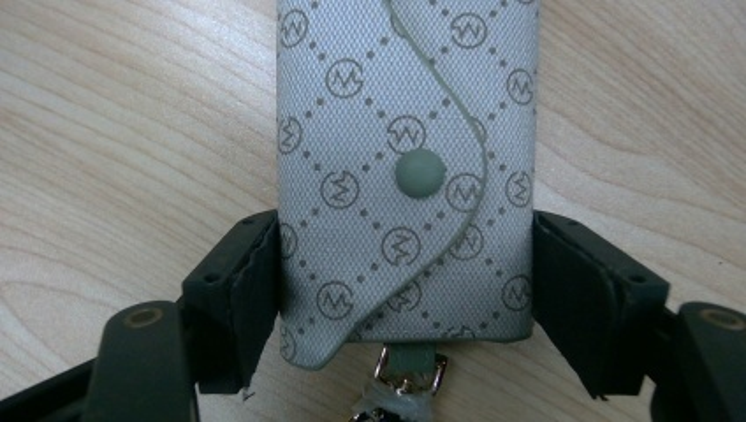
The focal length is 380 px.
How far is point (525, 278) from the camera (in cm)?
8.2
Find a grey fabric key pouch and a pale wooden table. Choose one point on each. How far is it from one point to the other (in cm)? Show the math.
Grey fabric key pouch: at (405, 176), depth ~ 7.5 cm
Pale wooden table: at (106, 113), depth ~ 10.9 cm
Offset across the image ~ 8.6 cm
Depth offset = 10.9 - 7.5 = 3.4 cm
Total distance = sqrt(offset across the image**2 + depth offset**2) = sqrt(8.6**2 + 3.4**2) = 9.2 cm
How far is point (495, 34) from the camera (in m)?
0.078
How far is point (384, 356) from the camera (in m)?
0.103
